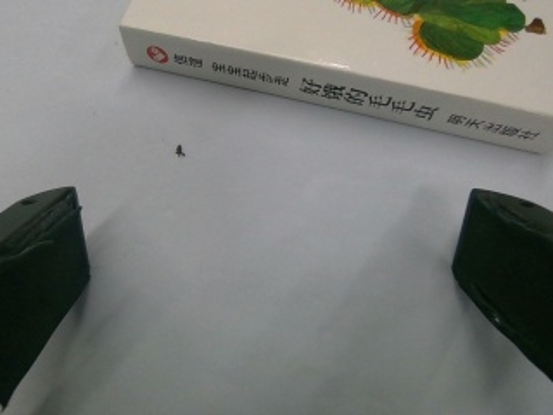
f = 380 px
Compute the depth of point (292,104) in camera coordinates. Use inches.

5 inches

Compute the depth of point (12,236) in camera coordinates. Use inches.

2 inches

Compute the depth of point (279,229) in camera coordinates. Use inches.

4 inches

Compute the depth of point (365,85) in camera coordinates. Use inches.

4 inches

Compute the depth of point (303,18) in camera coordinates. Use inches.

4 inches

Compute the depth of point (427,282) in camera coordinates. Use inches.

4 inches

